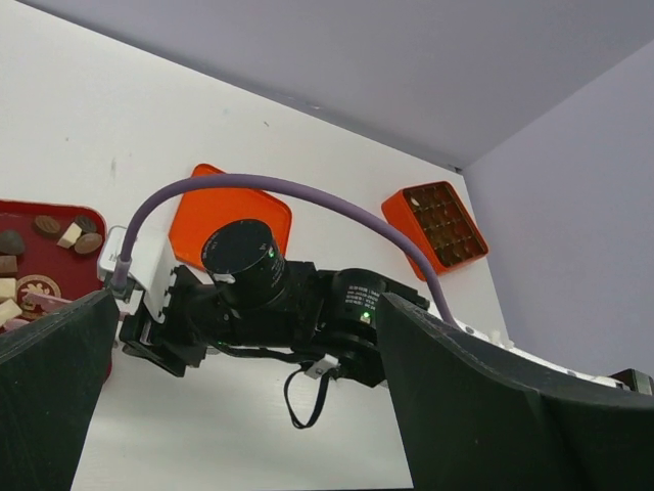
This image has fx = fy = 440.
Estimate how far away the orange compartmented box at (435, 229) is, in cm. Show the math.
Real size ≈ 18.5 cm
Edge pixels: (410, 188), (458, 267)
Apparent size = sqrt((458 - 410)^2 + (267 - 188)^2) = 92 px
Distance = focal length * real size / apparent size = 440 * 18.5 / 92 = 88.5 cm
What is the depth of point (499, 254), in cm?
103.1
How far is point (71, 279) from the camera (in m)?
0.55
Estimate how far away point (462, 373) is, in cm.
8.6
